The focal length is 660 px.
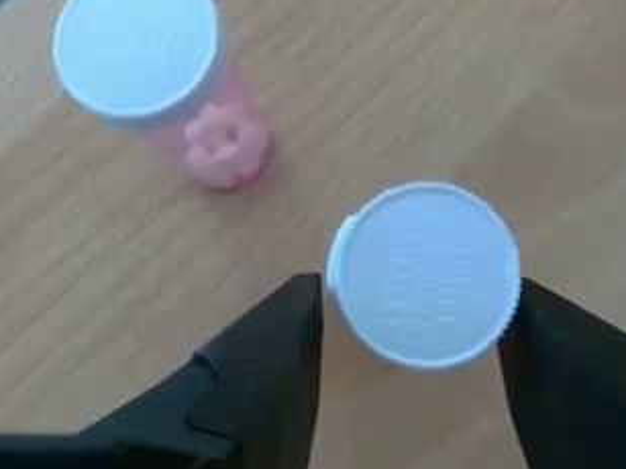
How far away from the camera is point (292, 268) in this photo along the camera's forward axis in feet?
0.507

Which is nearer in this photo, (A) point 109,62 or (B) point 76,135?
(A) point 109,62

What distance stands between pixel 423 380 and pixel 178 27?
0.091 metres

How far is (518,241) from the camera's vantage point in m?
0.149

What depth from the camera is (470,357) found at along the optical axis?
9.0 centimetres

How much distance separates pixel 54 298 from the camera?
16.0 centimetres

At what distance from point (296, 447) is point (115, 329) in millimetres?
87

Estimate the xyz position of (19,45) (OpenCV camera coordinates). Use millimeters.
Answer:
(-75, -49, 172)

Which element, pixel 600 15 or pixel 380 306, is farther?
pixel 600 15

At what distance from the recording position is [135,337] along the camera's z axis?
6.17 inches

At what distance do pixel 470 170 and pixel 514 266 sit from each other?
2.61 inches

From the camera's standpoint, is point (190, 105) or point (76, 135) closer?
point (190, 105)

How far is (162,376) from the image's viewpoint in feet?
0.507

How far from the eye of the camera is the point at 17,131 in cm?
16.8

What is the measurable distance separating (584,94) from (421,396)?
3.17 inches

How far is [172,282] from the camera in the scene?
0.517 ft

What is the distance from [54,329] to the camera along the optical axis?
159mm

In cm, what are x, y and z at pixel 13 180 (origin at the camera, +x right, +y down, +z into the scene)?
(-7.3, -1.3, 16.6)

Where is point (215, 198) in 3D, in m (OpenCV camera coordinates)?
(-0.023, -0.009, 0.159)

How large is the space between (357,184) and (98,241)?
0.063 metres
